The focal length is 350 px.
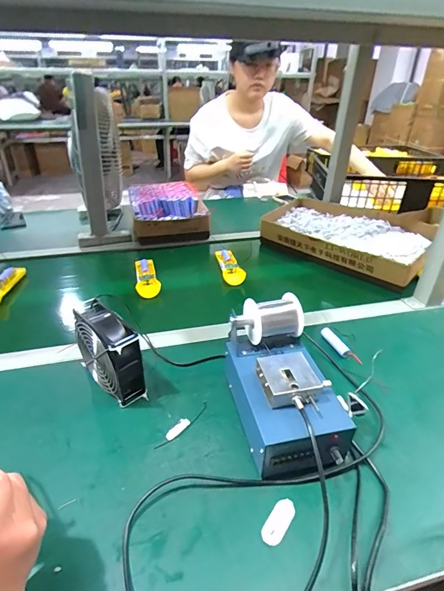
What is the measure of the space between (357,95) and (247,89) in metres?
0.447

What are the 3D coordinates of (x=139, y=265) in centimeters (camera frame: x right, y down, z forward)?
(-19.7, -7.3, 83.6)

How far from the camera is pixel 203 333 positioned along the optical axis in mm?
644

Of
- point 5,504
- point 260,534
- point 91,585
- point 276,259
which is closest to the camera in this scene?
point 5,504

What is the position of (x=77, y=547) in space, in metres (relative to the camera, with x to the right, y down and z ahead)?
(-0.147, 0.256, 0.355)

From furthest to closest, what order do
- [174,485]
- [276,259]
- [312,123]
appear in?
[312,123] > [276,259] > [174,485]

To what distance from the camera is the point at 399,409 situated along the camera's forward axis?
1.699 ft

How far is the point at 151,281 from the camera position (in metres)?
0.778

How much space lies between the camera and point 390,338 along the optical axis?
63.6 centimetres

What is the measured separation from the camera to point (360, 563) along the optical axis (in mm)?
341

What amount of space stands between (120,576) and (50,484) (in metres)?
0.137

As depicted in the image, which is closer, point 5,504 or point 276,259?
point 5,504

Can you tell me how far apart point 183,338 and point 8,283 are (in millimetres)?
410

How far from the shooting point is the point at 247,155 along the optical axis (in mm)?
1301

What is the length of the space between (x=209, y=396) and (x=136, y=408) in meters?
0.108

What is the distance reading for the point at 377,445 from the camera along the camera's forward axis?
17.97 inches

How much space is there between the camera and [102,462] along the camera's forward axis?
1.416 feet

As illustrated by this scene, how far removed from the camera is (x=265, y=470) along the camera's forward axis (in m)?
0.402

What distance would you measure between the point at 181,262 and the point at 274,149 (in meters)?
0.662

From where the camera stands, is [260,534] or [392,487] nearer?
[260,534]

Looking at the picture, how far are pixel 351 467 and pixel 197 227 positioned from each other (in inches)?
28.16

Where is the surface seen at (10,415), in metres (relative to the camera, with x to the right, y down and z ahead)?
(-0.301, 0.170, 0.495)

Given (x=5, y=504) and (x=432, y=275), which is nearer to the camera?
(x=5, y=504)
